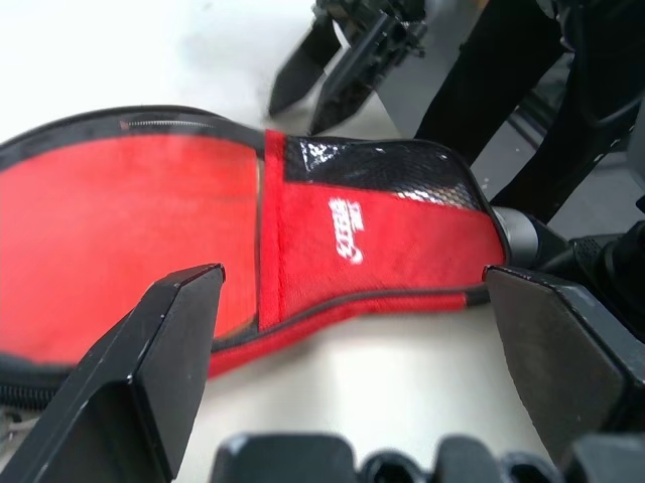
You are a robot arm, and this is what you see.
**Question:** Depth comparison between the surface at (x=340, y=81) and the surface at (x=548, y=351): which is farther? Answer in a sentence.
**Answer:** Between the surface at (x=340, y=81) and the surface at (x=548, y=351), the object deeper in the scene is the surface at (x=340, y=81).

**Question:** what is distance between the surface at (x=343, y=175) and the surface at (x=294, y=392)
Answer in a sentence.
**Answer:** Going straight from the surface at (x=343, y=175) to the surface at (x=294, y=392) covers 0.116 m.

**Question:** quick q: the surface at (x=199, y=280) farther from cam than the surface at (x=294, y=392)?
**Answer:** No.

**Question:** Would the surface at (x=120, y=253) be farther from the viewpoint than the surface at (x=343, y=175)?
**Answer:** No.

**Question:** What's the camera depth reading for the surface at (x=324, y=413)? Answer in a sentence.
**Answer:** From the lens, the surface at (x=324, y=413) is about 0.155 m away.

